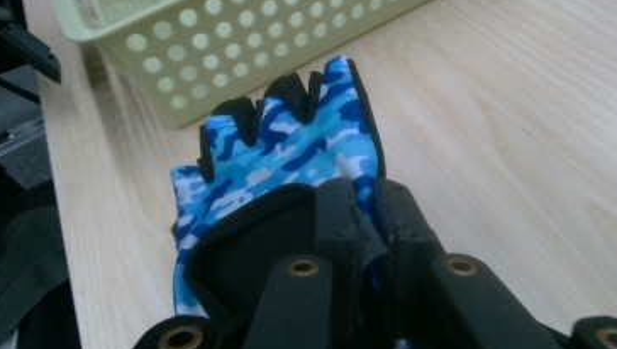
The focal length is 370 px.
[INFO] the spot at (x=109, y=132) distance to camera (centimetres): 26.5
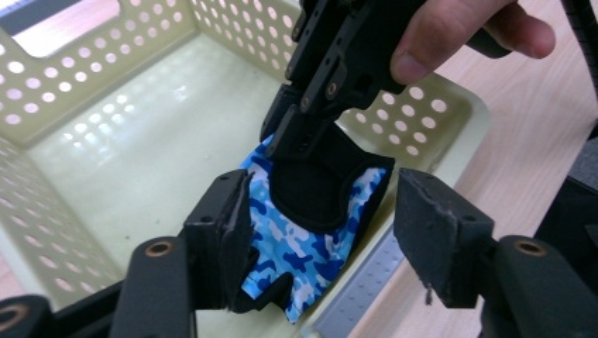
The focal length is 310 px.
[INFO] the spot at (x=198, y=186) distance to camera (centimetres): 23.0
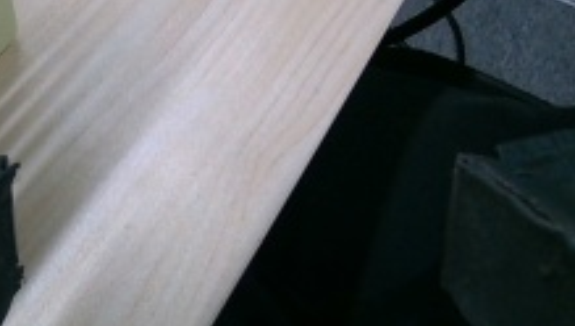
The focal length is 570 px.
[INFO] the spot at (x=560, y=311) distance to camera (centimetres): 7.6
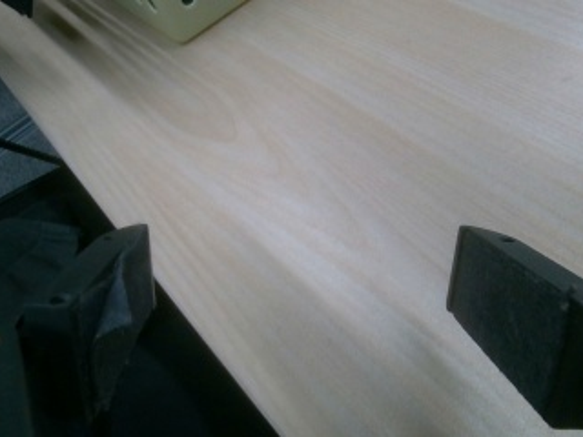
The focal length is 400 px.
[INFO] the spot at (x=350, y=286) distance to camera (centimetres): 13.5
